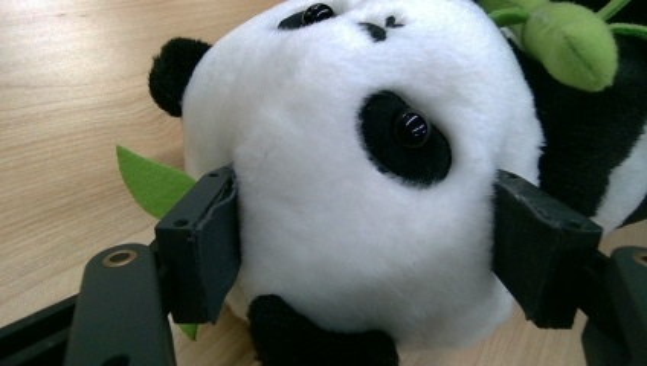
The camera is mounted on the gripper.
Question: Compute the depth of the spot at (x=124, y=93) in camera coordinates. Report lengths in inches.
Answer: 6.7 inches

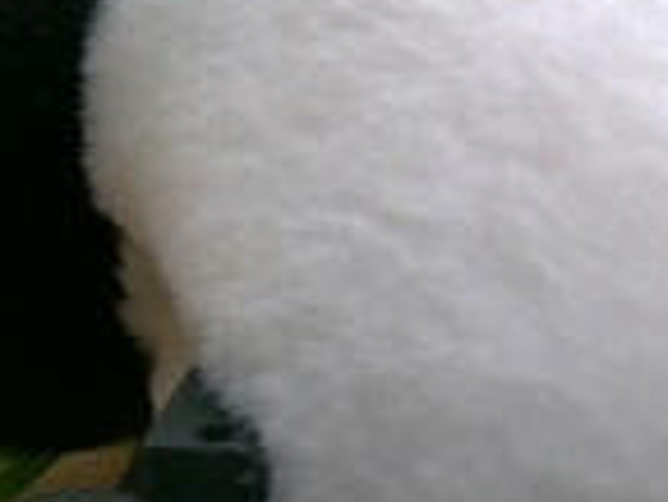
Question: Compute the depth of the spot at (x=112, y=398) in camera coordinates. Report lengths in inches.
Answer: 4.5 inches

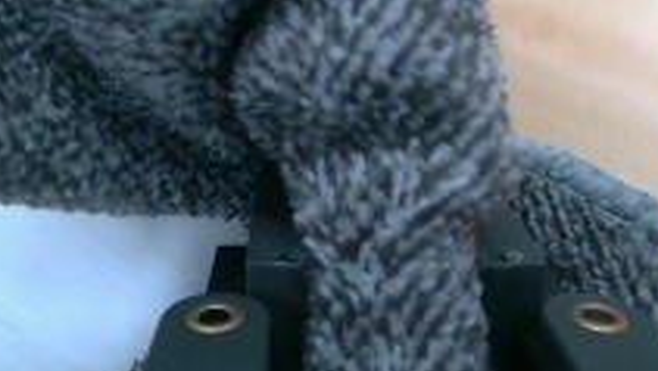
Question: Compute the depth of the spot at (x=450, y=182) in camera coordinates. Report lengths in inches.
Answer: 3.0 inches

